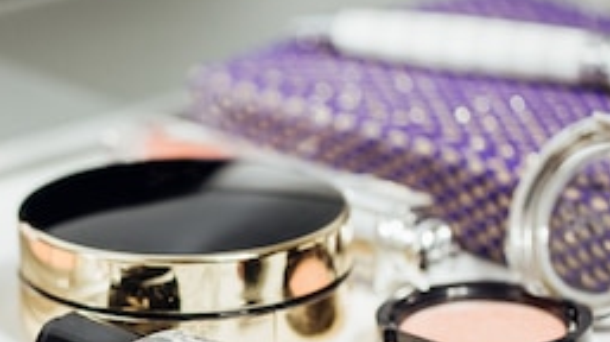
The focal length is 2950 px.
1. What would a ruler say the blush compact near (x=191, y=252) is, lengthwise? I need it in cm.
7.5 centimeters.
2. What depth does the camera see the blush compact near (x=191, y=252) at? I need it in cm.
66.4 centimeters.
